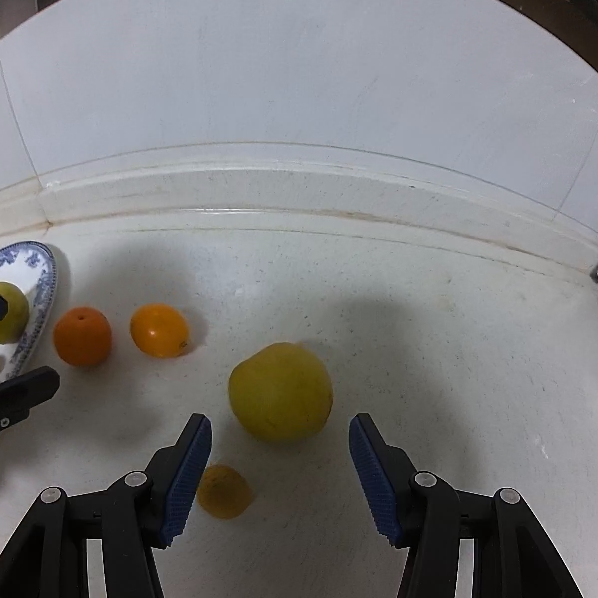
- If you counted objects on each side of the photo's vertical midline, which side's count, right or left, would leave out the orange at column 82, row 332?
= right
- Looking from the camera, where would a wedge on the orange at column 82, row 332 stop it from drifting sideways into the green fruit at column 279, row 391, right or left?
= right
